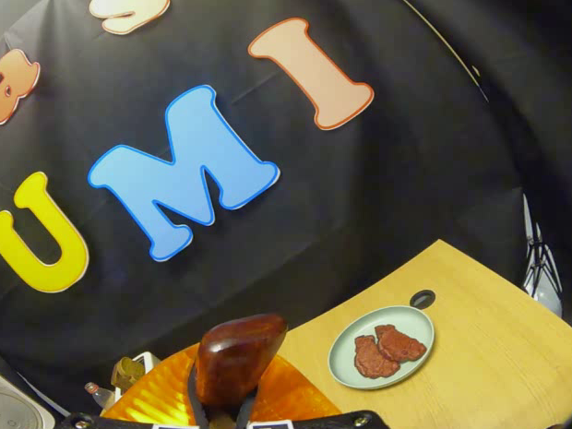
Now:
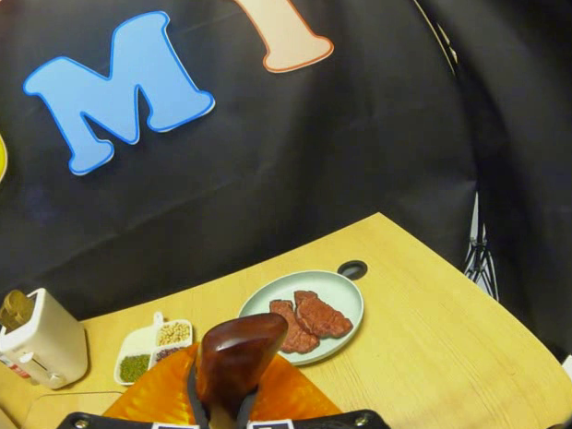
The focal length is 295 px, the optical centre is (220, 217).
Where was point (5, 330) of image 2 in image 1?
[117, 396]
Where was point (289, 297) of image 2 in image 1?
[370, 332]
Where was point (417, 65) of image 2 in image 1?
[444, 90]
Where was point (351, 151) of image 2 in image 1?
[405, 190]
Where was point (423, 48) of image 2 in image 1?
[448, 71]
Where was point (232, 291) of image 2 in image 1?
[320, 334]
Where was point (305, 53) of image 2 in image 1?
[350, 104]
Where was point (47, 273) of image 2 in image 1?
[151, 342]
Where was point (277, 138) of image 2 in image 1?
[339, 193]
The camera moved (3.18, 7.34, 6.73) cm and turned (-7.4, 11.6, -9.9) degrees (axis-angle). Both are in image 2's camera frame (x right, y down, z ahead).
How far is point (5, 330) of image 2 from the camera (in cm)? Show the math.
Same point in image 1: (117, 396)
Lens distortion: too large to triangulate
Depth by eye ≈ 43.7 cm
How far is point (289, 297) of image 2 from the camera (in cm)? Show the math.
Same point in image 1: (370, 332)
Lens distortion: too large to triangulate
Depth by eye ≈ 48.4 cm
